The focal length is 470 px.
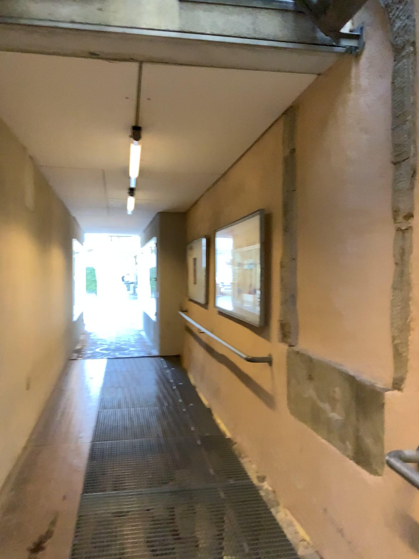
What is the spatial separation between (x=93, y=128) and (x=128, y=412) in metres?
2.92

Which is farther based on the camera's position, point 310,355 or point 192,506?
point 192,506

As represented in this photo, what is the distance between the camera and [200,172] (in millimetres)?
4906

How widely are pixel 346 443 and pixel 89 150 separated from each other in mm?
3086

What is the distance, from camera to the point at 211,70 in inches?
96.1

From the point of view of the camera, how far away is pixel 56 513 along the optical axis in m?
2.90

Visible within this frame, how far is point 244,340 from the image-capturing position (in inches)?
159

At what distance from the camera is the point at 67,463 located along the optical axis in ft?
11.9

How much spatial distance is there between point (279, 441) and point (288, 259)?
1.23 m

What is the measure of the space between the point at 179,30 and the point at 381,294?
152 cm

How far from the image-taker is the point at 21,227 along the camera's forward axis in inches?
153

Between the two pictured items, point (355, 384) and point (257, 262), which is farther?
point (257, 262)

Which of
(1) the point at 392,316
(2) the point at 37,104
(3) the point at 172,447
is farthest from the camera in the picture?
(3) the point at 172,447

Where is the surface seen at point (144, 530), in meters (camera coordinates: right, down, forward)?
(-0.39, 1.47, 2.72)

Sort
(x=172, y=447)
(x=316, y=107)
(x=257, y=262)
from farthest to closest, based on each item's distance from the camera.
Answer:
1. (x=172, y=447)
2. (x=257, y=262)
3. (x=316, y=107)

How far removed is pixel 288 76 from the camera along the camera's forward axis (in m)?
2.55

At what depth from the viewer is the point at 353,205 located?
2.27 metres

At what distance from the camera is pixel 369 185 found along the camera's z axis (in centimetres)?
212

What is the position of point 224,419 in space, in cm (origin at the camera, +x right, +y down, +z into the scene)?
(14, 135, 448)

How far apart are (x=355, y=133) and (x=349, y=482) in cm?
165

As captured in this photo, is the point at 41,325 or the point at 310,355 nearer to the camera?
the point at 310,355

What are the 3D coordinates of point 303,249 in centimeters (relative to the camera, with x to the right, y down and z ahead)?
(58, -18, 293)

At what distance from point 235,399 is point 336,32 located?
305 cm
